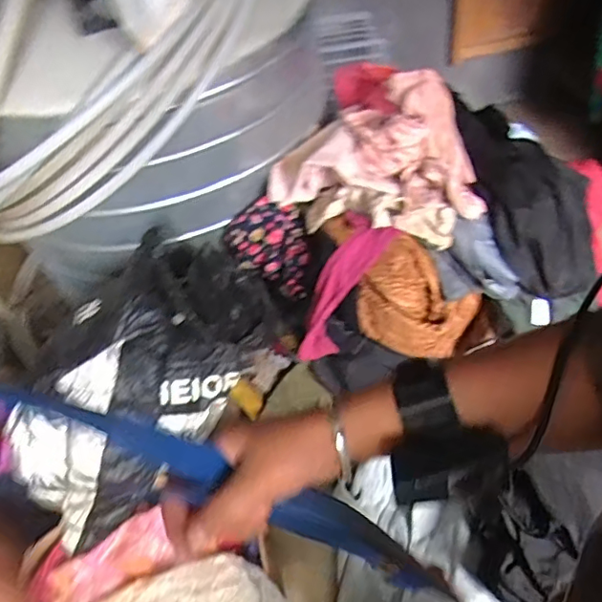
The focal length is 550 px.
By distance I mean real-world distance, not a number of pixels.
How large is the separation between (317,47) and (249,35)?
0.610 metres

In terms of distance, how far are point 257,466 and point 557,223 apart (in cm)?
89.0

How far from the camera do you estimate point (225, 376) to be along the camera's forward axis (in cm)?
106.5

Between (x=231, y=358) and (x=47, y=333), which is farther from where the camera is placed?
(x=47, y=333)

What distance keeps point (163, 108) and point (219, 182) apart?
0.207 metres

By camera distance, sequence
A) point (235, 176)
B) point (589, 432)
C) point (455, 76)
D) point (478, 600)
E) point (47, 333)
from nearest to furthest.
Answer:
point (589, 432) < point (478, 600) < point (235, 176) < point (47, 333) < point (455, 76)

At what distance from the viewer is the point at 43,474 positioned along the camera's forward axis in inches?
40.02

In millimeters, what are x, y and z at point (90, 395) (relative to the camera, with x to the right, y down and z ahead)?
(-371, 167, 1005)

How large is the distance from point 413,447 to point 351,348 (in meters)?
0.814

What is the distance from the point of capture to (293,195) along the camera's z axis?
4.072 feet

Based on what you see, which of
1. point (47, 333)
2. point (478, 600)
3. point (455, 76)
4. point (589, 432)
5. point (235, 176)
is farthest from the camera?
point (455, 76)

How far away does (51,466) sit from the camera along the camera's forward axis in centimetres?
101.3

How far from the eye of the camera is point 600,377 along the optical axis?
318 millimetres

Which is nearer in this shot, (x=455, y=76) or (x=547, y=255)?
(x=547, y=255)

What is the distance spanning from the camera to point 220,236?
4.189ft

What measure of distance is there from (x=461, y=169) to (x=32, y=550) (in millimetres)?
1085

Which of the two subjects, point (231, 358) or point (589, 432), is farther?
point (231, 358)

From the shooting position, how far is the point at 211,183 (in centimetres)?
121.2

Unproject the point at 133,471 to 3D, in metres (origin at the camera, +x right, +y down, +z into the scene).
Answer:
(-0.298, 0.307, 1.012)

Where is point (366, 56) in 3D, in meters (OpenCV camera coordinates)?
(0.223, -0.818, 1.823)

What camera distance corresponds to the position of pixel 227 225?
1.268 metres

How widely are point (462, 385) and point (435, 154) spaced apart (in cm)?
87.0

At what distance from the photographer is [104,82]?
1005 mm
